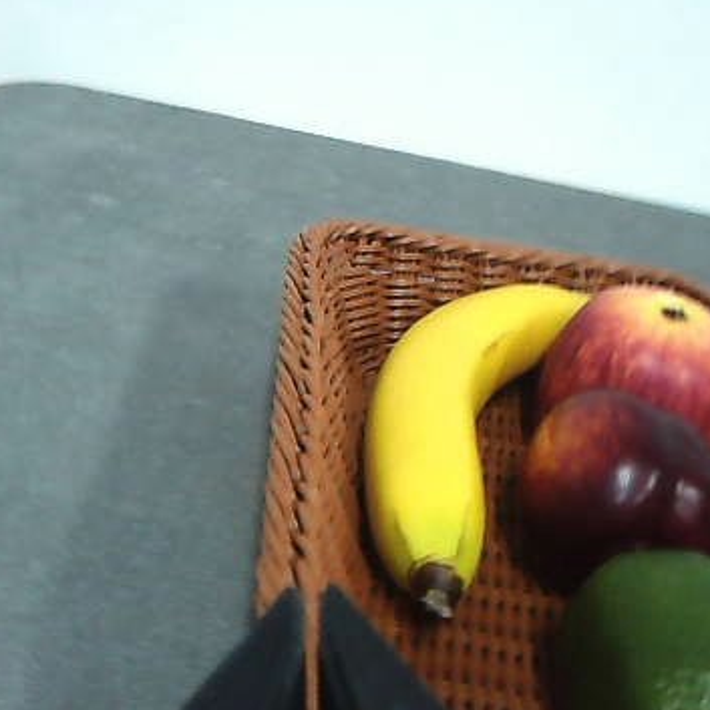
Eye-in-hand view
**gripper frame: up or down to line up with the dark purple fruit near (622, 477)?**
down

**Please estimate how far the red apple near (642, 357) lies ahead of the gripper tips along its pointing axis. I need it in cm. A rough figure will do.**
20

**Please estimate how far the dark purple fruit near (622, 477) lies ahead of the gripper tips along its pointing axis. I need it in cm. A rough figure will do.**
14

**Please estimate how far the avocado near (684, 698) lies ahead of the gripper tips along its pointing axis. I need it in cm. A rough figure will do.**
6

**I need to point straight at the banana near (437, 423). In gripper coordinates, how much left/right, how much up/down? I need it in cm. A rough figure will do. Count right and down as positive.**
4, 4

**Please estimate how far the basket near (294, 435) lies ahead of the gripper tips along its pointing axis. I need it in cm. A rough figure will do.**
13

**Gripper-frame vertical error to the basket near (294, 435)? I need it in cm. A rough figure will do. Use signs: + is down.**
3

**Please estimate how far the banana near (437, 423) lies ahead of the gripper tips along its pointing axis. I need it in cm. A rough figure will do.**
17

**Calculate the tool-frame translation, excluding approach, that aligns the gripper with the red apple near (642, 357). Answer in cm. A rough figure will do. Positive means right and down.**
11, 3

